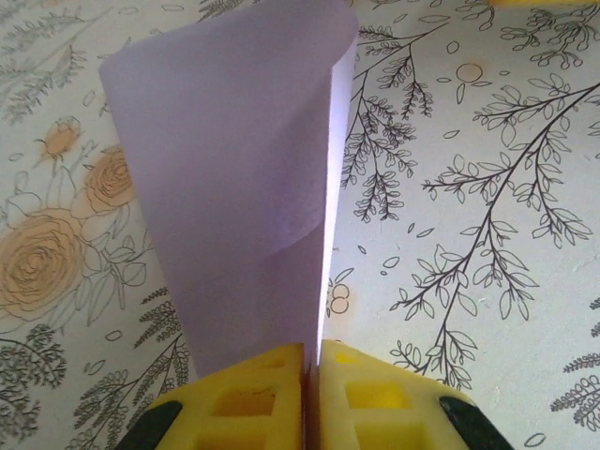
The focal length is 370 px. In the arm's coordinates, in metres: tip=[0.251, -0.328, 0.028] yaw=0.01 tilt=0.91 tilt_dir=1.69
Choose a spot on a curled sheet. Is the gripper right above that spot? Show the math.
Curled sheet: at (230, 105)
Spot straight below the gripper: (316, 363)
Gap right in the image ~ -0.029 m
Gap up in the image ~ 0.093 m
Image right, in the arm's axes = (cos(yaw), sin(yaw)) = (cos(0.01), sin(0.01)) = (1.000, 0.010)
Image up, in the arm's axes = (-sin(yaw), cos(yaw)) = (-0.010, 1.000)
Move = gap right * image right + gap up * image up = -0.029 * (1.000, 0.010) + 0.093 * (-0.010, 1.000) = (-0.030, 0.093) m
New position = tip + move = (0.251, -0.328) + (-0.030, 0.093) = (0.221, -0.235) m
Distance to move = sqrt((-0.030)**2 + 0.093**2) = 0.098 m
Lined up (within 0.02 m)? 0.098 >= 0.02, so no
